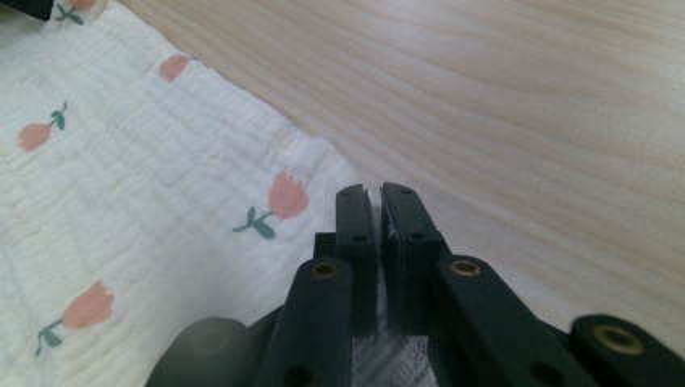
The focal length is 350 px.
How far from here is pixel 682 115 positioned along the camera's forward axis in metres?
0.114

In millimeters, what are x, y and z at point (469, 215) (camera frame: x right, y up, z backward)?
(41, -7, -112)

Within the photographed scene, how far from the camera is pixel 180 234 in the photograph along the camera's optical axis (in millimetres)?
128

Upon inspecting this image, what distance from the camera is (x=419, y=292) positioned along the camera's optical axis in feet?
0.242

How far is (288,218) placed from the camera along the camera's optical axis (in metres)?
0.123

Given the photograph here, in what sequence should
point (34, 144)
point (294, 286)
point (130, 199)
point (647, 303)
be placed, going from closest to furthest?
point (294, 286) < point (647, 303) < point (130, 199) < point (34, 144)

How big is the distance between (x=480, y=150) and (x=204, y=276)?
0.341 ft

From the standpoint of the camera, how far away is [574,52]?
132 millimetres

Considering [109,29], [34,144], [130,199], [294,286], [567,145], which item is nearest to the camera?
[294,286]

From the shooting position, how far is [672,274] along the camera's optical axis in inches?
3.71

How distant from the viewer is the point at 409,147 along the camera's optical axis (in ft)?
0.417

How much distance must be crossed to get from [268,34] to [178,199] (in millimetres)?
90

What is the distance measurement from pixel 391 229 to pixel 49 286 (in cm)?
13.1

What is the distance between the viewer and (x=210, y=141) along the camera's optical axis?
0.145 metres

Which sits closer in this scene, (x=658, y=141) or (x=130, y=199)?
(x=658, y=141)

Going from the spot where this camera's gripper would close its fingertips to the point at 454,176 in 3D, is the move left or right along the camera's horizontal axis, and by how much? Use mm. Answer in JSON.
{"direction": "right", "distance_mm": 29}

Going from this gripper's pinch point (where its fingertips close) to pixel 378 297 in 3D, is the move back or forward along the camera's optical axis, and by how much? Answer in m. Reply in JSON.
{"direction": "back", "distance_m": 0.028}

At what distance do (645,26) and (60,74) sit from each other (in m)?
0.269

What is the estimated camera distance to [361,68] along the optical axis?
0.148 meters

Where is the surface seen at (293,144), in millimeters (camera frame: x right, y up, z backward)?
(-19, 19, -137)

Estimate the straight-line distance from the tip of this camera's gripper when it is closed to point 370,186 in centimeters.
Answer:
1.3

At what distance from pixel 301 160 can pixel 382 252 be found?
5.8cm

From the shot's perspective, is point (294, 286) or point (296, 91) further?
point (296, 91)

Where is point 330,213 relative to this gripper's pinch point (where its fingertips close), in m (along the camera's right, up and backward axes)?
(-0.013, 0.000, -0.003)

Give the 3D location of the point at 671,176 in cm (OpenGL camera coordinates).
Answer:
(10.0, 0.5, -10.6)
